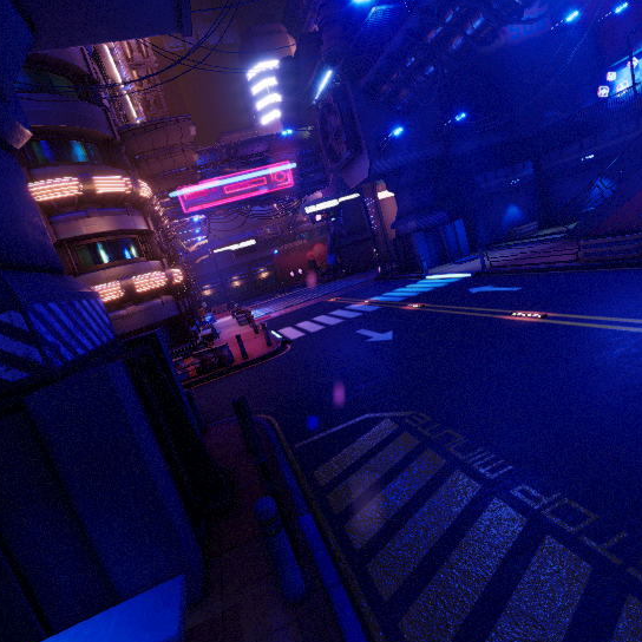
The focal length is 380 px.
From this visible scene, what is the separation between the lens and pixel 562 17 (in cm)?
3075

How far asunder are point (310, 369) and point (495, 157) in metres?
27.1

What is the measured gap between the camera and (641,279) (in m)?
11.0

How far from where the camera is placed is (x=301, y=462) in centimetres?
662

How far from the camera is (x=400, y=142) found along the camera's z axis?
2515cm

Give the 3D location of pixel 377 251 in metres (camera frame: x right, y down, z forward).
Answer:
(4.62, -5.66, 31.23)

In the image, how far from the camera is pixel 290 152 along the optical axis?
42299 millimetres

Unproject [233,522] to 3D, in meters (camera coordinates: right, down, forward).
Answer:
(-1.22, 2.80, 5.20)

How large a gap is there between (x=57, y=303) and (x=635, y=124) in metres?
29.9

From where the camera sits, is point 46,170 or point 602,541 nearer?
point 602,541

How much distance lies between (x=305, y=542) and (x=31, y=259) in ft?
16.6

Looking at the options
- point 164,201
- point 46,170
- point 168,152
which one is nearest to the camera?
point 46,170

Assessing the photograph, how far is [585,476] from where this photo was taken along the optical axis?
438 cm

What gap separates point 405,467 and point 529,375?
3.41m

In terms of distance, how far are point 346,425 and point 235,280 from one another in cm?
6090

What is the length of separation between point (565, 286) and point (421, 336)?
17.5 ft

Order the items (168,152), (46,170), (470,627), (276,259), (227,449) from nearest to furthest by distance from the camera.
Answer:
(470,627), (227,449), (46,170), (168,152), (276,259)

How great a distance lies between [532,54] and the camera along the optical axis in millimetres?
27358

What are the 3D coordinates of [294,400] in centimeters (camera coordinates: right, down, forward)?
(-68, 206, 971)

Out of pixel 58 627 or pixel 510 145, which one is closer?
pixel 58 627

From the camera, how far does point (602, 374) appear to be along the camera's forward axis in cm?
647

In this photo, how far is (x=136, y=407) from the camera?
4.07 meters

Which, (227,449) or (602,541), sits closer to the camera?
(602,541)
